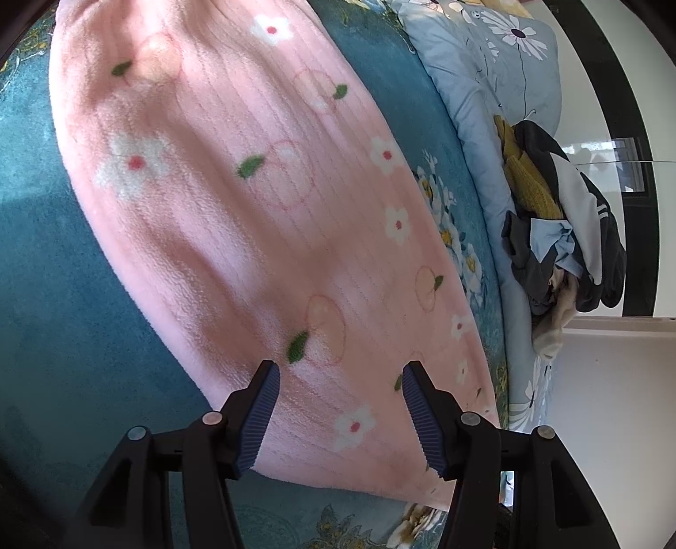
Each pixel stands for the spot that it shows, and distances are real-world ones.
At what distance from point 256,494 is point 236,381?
9.9 cm

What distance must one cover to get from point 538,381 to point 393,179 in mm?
756

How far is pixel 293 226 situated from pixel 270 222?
16mm

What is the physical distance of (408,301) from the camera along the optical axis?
230 millimetres

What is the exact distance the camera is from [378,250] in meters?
0.205

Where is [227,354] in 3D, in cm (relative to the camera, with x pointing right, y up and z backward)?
(-5.3, -3.8, -11.9)

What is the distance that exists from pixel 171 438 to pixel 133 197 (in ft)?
0.324

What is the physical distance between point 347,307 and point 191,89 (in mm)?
171

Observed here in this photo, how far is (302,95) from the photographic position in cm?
16.0

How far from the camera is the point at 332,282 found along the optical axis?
0.172m

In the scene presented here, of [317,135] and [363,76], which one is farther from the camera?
[363,76]

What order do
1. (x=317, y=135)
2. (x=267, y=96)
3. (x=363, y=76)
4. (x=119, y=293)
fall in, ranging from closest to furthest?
(x=119, y=293), (x=267, y=96), (x=317, y=135), (x=363, y=76)

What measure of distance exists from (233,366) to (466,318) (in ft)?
0.874

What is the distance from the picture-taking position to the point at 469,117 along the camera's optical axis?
341mm

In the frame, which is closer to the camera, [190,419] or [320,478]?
[190,419]

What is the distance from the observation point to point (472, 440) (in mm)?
62

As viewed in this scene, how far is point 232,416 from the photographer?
0.250 feet

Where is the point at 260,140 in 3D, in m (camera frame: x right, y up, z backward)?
(-0.044, 0.078, -0.139)

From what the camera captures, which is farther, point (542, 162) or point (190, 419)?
point (542, 162)

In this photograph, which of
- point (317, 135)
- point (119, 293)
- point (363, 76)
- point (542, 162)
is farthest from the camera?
point (542, 162)

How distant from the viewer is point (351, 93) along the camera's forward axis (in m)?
0.185

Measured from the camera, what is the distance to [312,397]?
151mm

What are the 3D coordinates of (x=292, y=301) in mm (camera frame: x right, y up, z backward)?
(-25, -15, -148)
